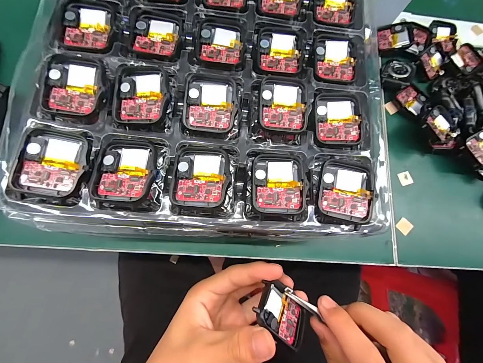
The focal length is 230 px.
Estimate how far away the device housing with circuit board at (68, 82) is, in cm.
16.1
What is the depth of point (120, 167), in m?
0.145
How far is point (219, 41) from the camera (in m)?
0.178
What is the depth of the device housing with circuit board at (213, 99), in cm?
16.6
